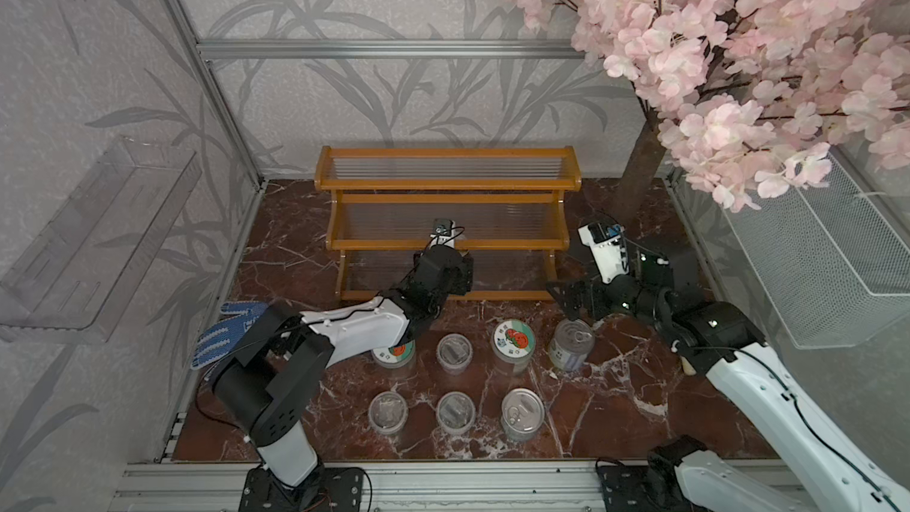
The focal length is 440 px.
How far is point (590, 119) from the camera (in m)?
1.139
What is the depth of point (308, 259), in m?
1.062
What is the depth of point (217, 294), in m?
1.058
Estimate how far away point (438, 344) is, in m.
0.861
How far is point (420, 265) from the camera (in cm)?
69.9
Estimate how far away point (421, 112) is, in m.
1.120
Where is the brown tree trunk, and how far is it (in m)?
(631, 195), 0.915 m
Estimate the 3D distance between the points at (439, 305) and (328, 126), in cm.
63.6
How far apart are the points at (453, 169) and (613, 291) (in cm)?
67.0
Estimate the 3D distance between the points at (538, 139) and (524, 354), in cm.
59.9
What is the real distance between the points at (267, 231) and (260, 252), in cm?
6.7
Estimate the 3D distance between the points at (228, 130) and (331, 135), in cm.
25.1
